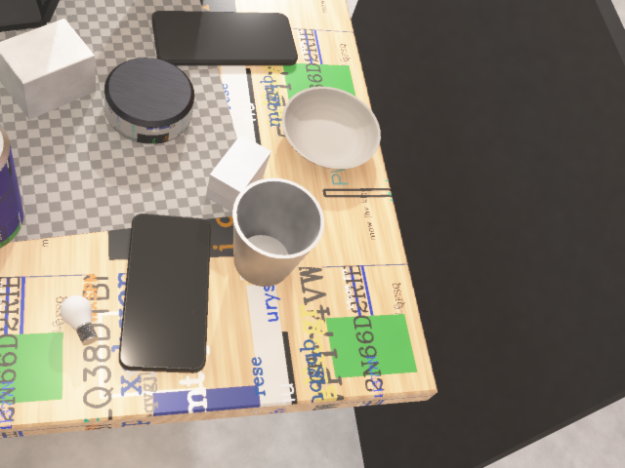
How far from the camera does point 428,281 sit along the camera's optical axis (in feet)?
3.784

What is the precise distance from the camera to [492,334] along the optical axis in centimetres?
96.4

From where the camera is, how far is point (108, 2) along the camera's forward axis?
2.579 ft

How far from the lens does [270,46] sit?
31.41 inches

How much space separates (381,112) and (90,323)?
33.59 inches

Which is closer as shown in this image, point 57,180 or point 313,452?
point 57,180

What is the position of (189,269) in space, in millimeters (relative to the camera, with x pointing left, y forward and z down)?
(108, 646, 31)

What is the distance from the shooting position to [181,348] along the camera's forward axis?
60.9cm

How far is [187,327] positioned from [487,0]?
2.016 feet

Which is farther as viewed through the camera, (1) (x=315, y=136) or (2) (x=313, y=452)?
(2) (x=313, y=452)

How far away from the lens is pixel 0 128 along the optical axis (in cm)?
55.6

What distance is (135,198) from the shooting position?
677 millimetres

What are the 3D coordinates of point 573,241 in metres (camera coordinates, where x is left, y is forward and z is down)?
(-0.283, 0.793, 0.008)

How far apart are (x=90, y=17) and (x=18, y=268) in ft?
0.984

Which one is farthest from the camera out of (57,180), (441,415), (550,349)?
(441,415)

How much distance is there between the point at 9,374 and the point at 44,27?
322mm

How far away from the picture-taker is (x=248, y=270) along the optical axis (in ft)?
2.090

